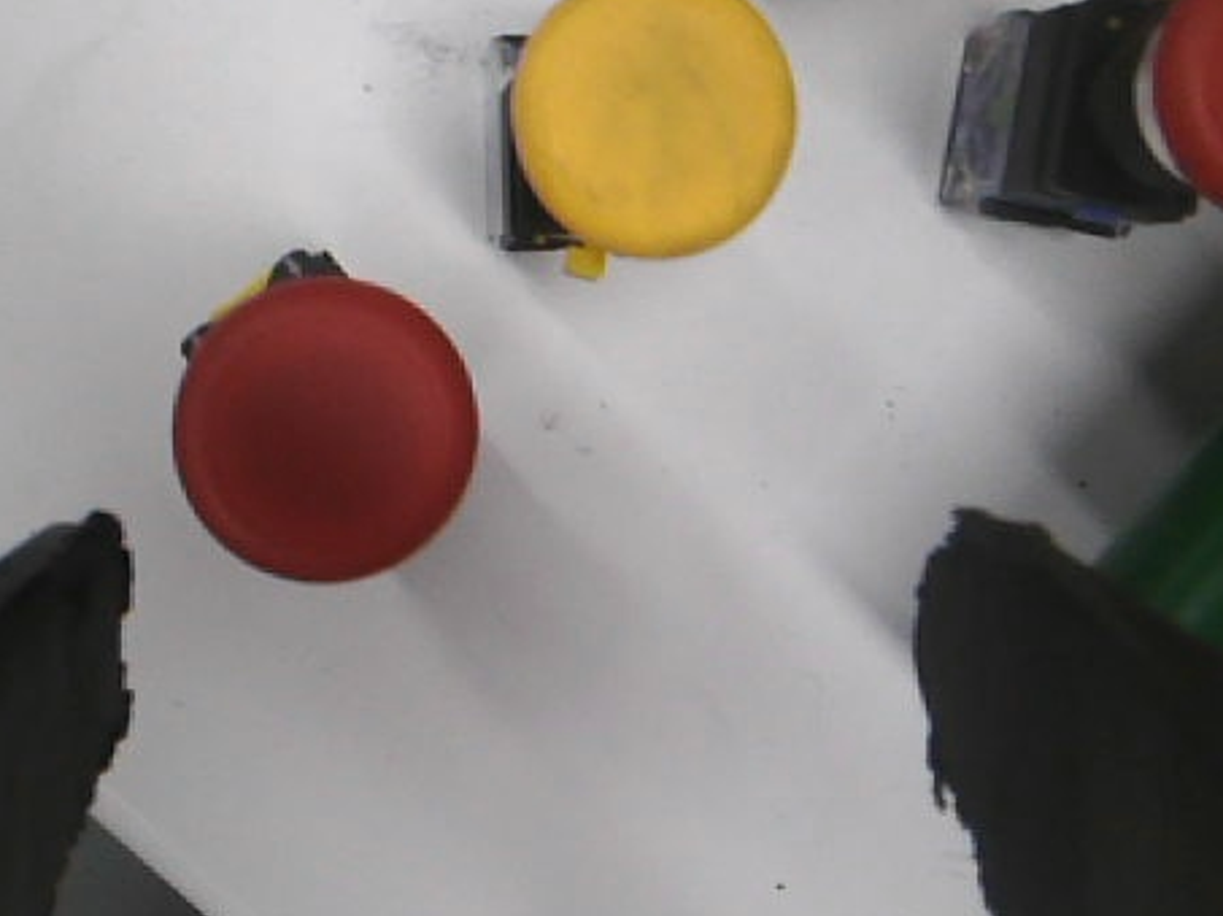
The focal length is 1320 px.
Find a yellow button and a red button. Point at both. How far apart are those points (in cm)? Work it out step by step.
Yellow button: at (654, 109), depth ≈ 17.2 cm
Red button: at (322, 425), depth ≈ 16.6 cm
Gap across the image ≈ 5.8 cm
Depth gap = 17.2 - 16.6 = 0.6 cm
Straight-line distance = √(gap across the image² + depth gap²) = √(5.8² + 0.6²) = 5.8 cm
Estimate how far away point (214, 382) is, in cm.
16.5
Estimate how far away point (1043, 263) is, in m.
0.259
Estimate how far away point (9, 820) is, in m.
0.090
